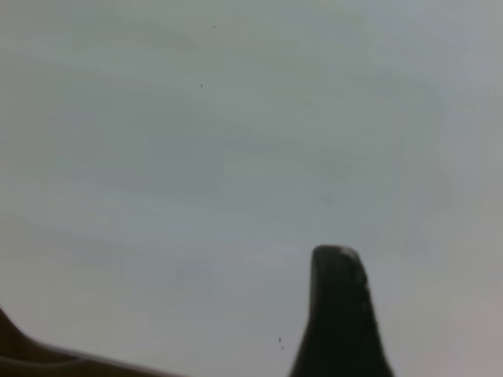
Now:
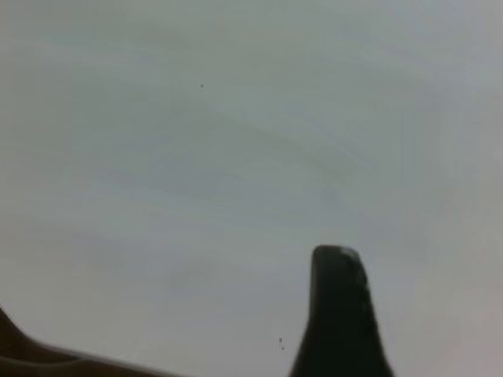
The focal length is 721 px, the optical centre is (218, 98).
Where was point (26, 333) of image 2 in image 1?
[26, 333]
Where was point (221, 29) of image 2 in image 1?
[221, 28]
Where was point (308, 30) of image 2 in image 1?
[308, 30]
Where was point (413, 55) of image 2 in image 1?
[412, 55]
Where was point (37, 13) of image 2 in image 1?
[36, 13]
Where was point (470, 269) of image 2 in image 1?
[470, 269]
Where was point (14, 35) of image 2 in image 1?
[14, 35]
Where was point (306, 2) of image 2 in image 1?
[305, 2]
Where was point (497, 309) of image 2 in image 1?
[497, 309]
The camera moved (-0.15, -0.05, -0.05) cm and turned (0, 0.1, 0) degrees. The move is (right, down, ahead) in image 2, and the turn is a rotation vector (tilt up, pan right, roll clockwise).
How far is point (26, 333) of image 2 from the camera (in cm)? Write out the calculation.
Same point in image 1: (26, 333)
Lens distortion: small
Corrected for the turn = (26, 333) rotated by (0, -0.1, 0) degrees = (25, 333)
Disparity in x = 25 − 26 = -1 px, too small to triangulate
Estimated depth ≈ 44.5 cm
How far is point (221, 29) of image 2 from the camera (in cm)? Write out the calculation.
Same point in image 1: (221, 28)
Lens distortion: small
Corrected for the turn = (221, 28) rotated by (0, -0.1, 0) degrees = (220, 28)
Disparity in x = 220 − 221 = -1 px, too small to triangulate
Estimated depth ≈ 55.7 cm
